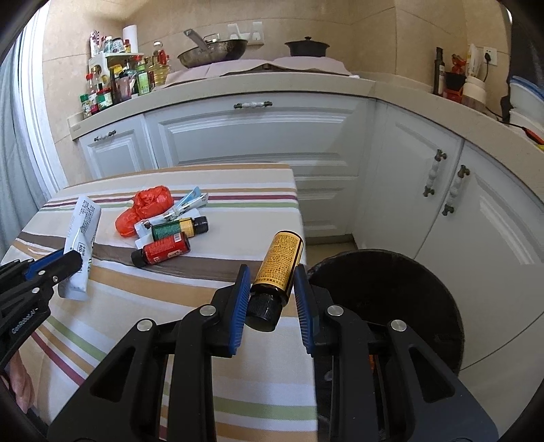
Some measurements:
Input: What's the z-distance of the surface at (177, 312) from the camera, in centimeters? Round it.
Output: 16 centimeters
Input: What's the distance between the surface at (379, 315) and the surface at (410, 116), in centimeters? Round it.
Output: 49 centimeters
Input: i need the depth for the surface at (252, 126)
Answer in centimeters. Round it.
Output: 63 centimeters
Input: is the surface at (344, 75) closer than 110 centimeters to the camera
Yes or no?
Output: yes
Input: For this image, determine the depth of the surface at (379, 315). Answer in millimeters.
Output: 322 millimeters
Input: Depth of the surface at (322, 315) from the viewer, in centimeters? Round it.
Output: 8 centimeters
